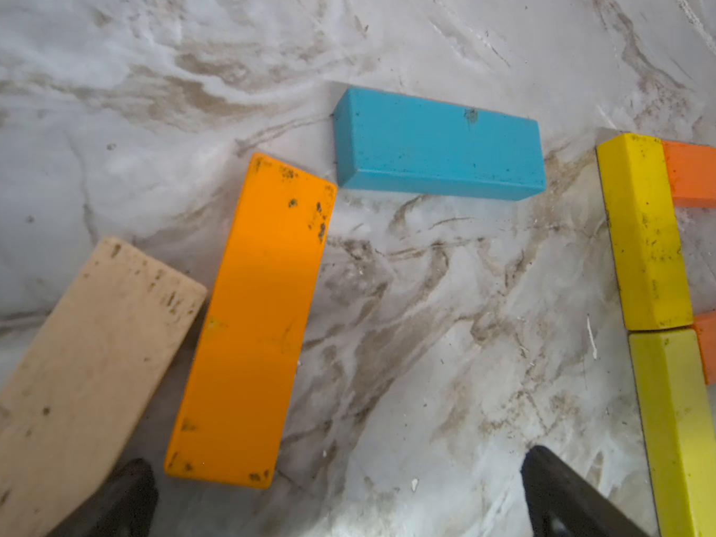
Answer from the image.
Prompt: Along the direction of approach, how far does the yellow wooden plank at pixel column 684, row 459 lie ahead of the tips?
Response: about 4.3cm

Prompt: I need to line up with the yellow wooden plank at pixel column 684, row 459. How far sideways?
Response: 15.9cm to the right

Prompt: Which gripper-frame move puts the fingers right at the orange block at pixel column 712, row 178?
Response: 21.3cm to the right / 4.4cm up / 13.4cm forward

